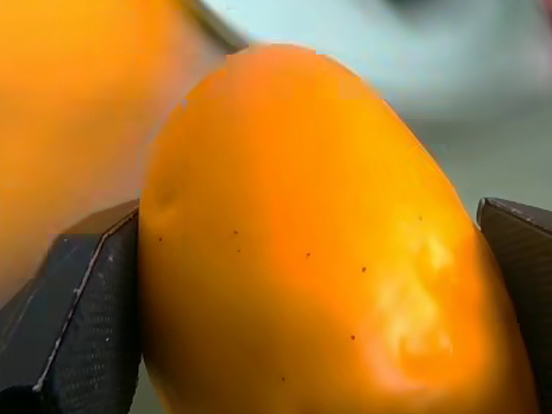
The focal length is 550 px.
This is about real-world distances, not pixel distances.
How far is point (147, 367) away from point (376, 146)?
48 millimetres

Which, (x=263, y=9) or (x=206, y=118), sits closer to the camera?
(x=206, y=118)

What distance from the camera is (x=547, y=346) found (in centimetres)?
7.6

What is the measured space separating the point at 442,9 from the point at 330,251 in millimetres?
216

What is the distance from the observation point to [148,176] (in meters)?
0.09

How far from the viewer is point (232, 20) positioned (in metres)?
0.20

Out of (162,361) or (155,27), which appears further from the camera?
(155,27)

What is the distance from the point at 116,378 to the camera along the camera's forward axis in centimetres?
7.8

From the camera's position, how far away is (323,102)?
0.268 feet

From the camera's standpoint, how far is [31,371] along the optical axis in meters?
0.06

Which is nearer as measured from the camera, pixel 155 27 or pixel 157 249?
pixel 157 249

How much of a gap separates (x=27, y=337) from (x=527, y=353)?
0.219 feet

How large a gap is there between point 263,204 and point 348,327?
0.02 metres

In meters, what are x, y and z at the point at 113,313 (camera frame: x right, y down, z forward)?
(-0.022, 0.015, 0.077)

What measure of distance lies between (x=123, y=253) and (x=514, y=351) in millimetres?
57

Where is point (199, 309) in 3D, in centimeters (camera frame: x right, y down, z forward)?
(-1.0, 1.4, 7.5)

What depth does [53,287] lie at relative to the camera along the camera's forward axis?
0.07m

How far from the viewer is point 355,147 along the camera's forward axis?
0.254 feet

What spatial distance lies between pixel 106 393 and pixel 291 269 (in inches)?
1.16

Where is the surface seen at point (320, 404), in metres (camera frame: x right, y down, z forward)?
(0.005, 0.023, 0.067)

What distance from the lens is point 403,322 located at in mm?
68
